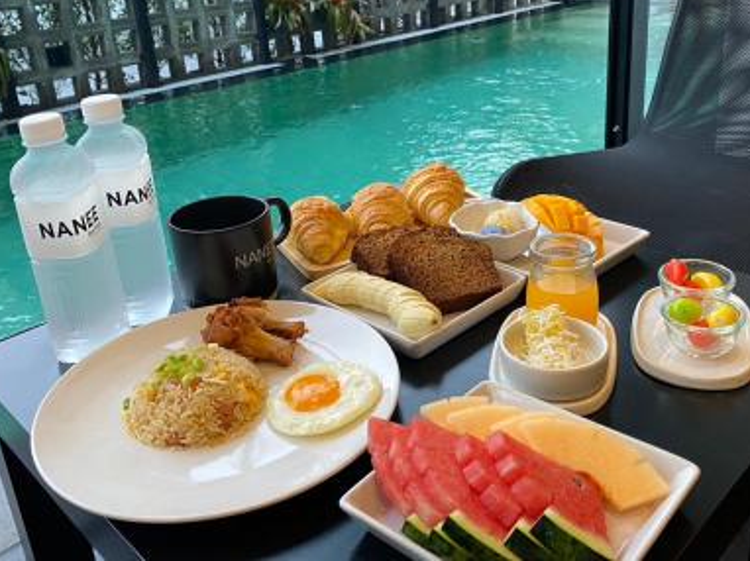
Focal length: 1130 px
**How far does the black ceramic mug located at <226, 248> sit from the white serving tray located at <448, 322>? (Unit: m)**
0.198 meters.

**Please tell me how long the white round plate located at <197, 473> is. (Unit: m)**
0.263 meters.

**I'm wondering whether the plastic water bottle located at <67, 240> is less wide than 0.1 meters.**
Yes.

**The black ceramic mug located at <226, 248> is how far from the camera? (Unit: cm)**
95.8 centimeters.

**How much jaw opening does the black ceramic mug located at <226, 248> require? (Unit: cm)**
11.5 centimeters.

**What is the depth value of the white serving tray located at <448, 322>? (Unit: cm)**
92.9 centimeters.

